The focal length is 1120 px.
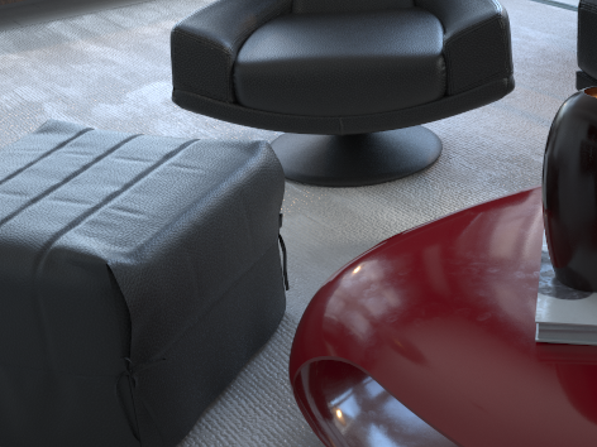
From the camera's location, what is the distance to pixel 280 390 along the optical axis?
2.03 m

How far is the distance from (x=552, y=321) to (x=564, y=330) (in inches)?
0.8

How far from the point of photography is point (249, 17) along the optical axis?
290cm

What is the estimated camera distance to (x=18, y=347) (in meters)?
1.82

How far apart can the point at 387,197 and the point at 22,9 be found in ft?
8.94

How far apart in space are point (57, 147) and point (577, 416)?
46.3 inches

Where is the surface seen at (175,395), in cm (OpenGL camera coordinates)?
(-20, -28, -186)

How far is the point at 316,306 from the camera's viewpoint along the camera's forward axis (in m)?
1.78

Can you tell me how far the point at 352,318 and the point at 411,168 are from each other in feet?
3.94

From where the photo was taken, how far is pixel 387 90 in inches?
103

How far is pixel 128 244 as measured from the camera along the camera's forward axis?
5.80 feet

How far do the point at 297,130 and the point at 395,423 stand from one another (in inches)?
39.5

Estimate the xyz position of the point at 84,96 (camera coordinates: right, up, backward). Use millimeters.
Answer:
(-698, 412, -3626)

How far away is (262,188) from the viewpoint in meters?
2.07

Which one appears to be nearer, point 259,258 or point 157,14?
point 259,258

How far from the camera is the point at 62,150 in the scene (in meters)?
2.14

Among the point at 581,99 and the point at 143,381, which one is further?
the point at 143,381

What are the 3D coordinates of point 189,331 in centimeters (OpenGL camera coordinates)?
(-18, -18, -188)

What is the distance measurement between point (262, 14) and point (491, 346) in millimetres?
1633

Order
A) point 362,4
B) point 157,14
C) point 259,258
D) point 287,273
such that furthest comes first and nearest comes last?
point 157,14, point 362,4, point 287,273, point 259,258

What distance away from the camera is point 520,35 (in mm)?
3899

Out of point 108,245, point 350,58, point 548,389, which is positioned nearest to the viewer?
point 548,389

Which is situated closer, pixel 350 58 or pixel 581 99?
pixel 581 99
